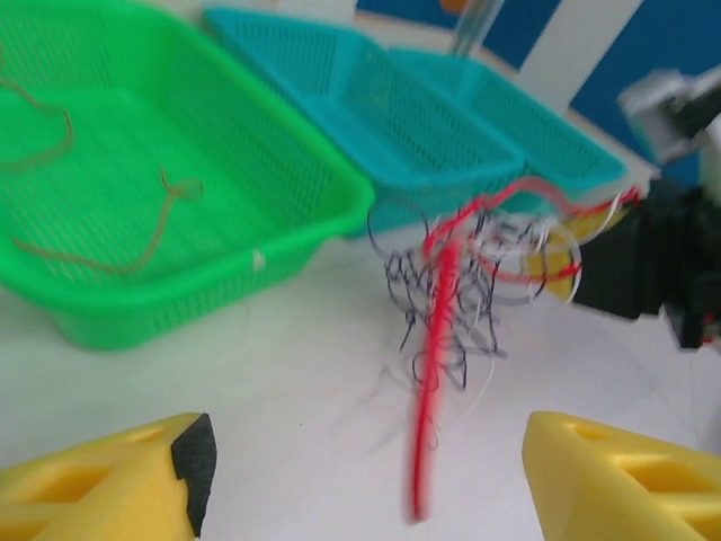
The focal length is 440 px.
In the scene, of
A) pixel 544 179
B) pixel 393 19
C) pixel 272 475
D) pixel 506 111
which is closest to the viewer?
pixel 272 475

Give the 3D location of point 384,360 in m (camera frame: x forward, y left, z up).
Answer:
(0.368, -0.020, -0.075)

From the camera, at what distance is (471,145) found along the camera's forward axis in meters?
0.562

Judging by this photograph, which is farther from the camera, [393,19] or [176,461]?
[393,19]

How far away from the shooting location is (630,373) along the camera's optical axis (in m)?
0.482

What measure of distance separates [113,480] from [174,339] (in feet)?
0.860

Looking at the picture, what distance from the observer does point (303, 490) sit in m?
0.271

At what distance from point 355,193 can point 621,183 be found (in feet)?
1.767

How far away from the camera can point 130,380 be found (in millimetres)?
278

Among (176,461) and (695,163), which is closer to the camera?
(176,461)

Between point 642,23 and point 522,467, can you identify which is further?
point 642,23

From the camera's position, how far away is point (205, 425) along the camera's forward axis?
9.0cm

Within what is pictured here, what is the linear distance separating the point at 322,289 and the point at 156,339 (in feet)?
0.480

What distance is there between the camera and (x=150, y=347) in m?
0.298

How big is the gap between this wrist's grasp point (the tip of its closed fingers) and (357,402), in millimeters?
244

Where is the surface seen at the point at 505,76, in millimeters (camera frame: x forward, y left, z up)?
(798, -261, 351)

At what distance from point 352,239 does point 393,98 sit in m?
0.275

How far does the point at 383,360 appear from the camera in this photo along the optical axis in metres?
0.368

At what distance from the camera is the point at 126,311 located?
0.692 feet

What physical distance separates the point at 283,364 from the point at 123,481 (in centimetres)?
26.8

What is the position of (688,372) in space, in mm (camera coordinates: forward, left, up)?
(526, -393, -123)

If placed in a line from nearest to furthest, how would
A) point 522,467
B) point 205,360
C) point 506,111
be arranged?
point 205,360, point 522,467, point 506,111

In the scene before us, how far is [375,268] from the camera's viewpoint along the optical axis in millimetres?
447

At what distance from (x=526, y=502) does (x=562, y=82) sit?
2.182ft

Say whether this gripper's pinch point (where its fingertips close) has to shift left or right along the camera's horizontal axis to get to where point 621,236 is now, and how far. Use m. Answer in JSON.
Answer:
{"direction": "right", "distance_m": 0.134}

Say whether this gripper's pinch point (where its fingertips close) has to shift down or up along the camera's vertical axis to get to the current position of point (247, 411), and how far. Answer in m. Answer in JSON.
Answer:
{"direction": "down", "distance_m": 0.059}

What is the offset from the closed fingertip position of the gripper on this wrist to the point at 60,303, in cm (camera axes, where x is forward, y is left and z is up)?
(10.5, 13.8, 2.0)
